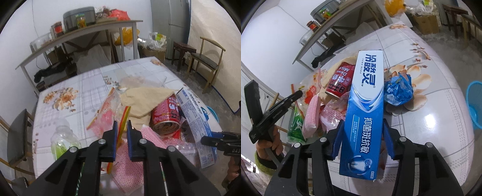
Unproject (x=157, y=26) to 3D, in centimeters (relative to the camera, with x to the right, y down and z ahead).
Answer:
(77.7, -159.1, 136.8)

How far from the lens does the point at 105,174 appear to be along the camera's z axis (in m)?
0.150

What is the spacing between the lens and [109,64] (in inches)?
48.75

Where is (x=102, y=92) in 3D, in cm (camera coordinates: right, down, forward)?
(-6.6, -3.3, 33.2)

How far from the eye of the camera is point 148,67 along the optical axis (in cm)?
41.8

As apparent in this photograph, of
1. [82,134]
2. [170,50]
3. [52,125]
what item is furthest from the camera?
[170,50]

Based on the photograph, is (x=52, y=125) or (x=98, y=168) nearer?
(x=98, y=168)

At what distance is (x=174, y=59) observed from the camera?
1.492 meters

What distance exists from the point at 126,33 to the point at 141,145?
1.838 meters

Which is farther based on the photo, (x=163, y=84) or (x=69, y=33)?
(x=69, y=33)

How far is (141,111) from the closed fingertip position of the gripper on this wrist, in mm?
79

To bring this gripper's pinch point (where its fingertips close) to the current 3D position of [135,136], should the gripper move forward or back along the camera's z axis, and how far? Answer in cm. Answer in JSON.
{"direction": "back", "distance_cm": 4.2}

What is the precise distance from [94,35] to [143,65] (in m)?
1.349

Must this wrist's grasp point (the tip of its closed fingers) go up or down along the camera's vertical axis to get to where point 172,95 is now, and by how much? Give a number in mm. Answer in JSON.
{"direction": "up", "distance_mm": 49}

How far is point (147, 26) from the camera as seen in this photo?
5.025 feet

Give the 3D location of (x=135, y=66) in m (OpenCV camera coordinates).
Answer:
(0.077, -0.178, 0.443)

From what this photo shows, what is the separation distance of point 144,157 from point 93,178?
0.138 feet

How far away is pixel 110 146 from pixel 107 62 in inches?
51.22

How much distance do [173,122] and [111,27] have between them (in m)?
0.704

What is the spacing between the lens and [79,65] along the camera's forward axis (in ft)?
3.196

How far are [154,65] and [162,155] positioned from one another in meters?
0.455

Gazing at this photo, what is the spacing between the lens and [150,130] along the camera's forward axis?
0.151m

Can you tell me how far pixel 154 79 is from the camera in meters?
0.351

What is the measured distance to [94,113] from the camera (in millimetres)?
268

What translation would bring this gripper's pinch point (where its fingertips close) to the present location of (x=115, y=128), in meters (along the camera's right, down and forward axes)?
(-0.005, -0.004, -0.028)

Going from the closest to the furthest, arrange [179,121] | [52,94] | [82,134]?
[179,121] < [82,134] < [52,94]

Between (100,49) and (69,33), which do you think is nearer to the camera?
(69,33)
